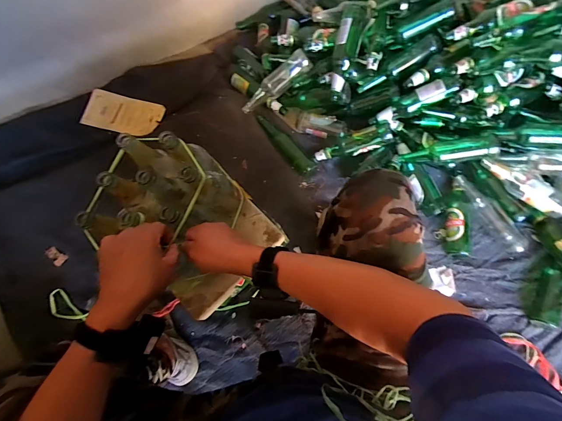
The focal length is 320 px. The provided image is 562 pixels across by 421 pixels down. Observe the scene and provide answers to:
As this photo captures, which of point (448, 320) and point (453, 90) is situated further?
point (453, 90)

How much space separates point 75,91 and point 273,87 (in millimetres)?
806

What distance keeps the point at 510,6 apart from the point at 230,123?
2.804ft

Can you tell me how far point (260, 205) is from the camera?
3.172 feet

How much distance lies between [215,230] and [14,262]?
0.808 m

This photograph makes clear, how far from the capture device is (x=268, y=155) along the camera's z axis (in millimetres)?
1036

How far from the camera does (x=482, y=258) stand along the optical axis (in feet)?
2.913

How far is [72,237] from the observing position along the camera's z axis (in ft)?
3.338

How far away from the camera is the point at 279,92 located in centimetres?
103.3

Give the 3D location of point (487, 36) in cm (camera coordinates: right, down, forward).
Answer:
(53.6, -45.1, 79.5)

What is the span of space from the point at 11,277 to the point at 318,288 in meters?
0.996

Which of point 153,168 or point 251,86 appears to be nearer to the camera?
point 153,168

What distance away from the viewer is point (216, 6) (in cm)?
119.6

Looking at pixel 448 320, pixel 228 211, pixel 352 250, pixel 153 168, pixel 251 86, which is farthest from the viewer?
pixel 251 86

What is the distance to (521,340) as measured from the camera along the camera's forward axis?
822 mm

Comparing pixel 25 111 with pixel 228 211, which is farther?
pixel 25 111

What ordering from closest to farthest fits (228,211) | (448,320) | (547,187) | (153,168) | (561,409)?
(561,409)
(448,320)
(153,168)
(228,211)
(547,187)

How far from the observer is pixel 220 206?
63.6 centimetres

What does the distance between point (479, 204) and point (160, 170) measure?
0.854m

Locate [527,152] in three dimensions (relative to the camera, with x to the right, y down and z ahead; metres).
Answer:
(0.682, -0.162, 0.842)

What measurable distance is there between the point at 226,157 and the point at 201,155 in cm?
41.7

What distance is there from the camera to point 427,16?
917 mm

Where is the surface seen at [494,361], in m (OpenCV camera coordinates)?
(0.160, 0.113, 0.230)
